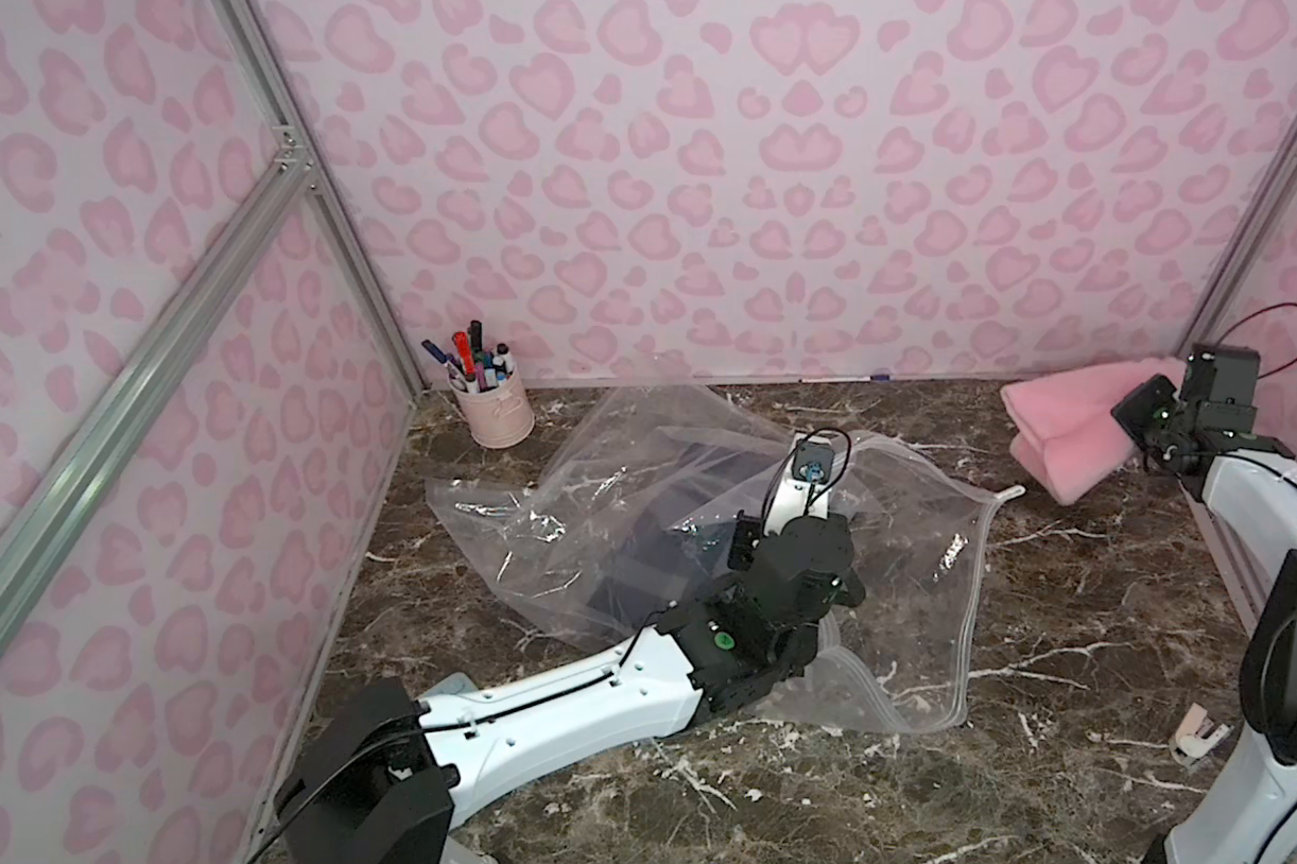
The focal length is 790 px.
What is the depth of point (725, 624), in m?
0.602
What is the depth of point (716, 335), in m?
1.211
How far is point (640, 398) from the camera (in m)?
1.210
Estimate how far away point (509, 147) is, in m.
0.982
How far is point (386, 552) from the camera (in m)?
1.047
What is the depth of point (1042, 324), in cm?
119.6
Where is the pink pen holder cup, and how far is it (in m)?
(504, 414), 1.104 m
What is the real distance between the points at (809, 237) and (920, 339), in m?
0.256
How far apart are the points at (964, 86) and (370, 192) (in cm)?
75.0
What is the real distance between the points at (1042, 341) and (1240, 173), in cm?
33.2
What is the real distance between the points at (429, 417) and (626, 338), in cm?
32.1
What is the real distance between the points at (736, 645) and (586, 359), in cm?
76.2
